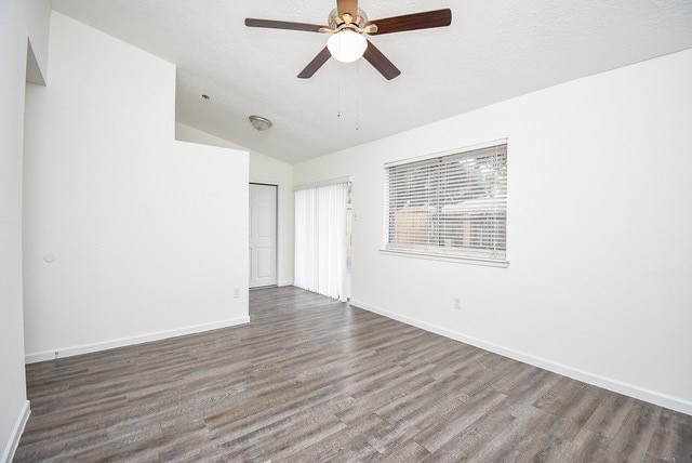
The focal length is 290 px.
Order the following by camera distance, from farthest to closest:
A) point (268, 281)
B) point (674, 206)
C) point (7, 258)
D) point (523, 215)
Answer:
point (268, 281), point (523, 215), point (674, 206), point (7, 258)

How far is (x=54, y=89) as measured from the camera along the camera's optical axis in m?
2.80

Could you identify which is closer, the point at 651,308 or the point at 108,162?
the point at 651,308

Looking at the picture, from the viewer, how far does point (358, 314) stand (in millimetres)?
4336

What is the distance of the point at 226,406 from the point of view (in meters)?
2.10

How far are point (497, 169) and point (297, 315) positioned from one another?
3.18 metres

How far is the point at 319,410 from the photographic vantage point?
205cm

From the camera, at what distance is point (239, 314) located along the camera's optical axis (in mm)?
3863

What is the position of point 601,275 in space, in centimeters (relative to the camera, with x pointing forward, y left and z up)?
(239, -210, -36)

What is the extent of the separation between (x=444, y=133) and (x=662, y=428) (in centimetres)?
304

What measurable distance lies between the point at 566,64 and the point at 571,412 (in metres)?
2.65

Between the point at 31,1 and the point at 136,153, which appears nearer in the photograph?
the point at 31,1

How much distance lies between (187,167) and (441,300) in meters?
3.43

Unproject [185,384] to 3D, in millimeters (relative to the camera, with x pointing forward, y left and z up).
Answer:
(2379, 1311, -1249)

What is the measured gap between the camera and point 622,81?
2273 millimetres

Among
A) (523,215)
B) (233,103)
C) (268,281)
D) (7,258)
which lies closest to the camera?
(7,258)

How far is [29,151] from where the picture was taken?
269cm

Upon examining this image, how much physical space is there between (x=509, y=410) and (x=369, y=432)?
1.05m

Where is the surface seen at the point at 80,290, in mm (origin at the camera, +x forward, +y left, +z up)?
(2914, 2654, -589)

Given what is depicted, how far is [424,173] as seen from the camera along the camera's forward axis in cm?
377

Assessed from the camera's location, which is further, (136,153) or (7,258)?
(136,153)

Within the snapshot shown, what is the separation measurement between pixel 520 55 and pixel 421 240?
7.11ft

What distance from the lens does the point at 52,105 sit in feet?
9.16
